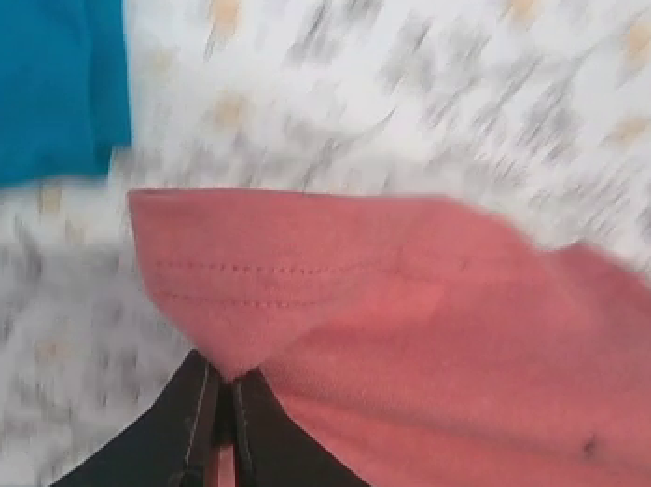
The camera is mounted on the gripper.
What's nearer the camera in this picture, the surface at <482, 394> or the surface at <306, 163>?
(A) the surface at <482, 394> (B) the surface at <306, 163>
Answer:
A
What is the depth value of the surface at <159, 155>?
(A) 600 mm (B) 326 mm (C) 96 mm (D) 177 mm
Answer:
B
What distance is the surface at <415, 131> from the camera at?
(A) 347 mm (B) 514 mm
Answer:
A
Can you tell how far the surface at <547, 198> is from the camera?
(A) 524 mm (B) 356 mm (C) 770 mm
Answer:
B
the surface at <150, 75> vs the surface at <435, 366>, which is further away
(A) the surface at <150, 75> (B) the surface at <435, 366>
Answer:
A
